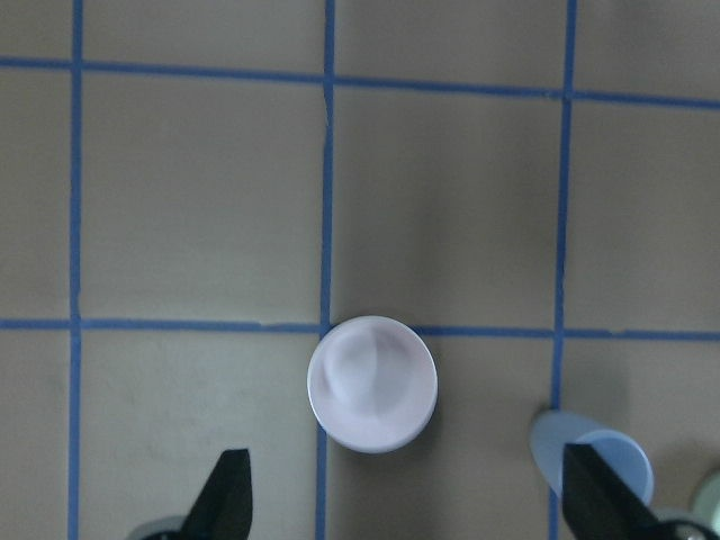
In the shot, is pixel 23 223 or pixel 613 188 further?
pixel 613 188

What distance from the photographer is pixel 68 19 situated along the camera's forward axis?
49.2 cm

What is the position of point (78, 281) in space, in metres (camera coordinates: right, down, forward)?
(-0.273, 0.009, 0.500)

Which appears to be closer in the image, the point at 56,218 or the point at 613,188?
the point at 56,218

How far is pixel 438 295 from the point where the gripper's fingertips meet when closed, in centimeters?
37.2

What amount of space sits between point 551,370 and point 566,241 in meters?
0.134

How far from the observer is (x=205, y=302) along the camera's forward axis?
0.509 m

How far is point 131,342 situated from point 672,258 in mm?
553

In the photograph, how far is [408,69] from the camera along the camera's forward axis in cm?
51.7

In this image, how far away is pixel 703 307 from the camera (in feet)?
1.791

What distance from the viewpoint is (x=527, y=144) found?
52.8cm

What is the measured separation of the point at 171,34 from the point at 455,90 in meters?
0.280

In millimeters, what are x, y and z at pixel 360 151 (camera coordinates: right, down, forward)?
(-2, -120, 516)

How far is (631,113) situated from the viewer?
53.5cm

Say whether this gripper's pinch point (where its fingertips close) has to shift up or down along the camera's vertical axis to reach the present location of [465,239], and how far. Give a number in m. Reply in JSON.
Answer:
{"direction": "up", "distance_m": 0.091}

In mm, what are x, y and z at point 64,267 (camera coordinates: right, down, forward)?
(-285, -5, 499)

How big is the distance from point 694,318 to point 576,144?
22.2 centimetres

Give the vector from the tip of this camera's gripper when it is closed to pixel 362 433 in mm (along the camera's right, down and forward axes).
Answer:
(-13, 97, 337)

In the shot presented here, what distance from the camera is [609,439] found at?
0.443 meters

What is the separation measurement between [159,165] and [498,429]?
42.7 centimetres

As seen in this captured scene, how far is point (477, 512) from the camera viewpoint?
0.533m

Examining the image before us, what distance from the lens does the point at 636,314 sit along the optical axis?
54.1 cm

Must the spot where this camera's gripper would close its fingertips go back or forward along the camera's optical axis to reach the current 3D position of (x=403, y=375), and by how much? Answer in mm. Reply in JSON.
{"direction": "forward", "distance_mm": 360}

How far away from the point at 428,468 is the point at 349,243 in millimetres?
241
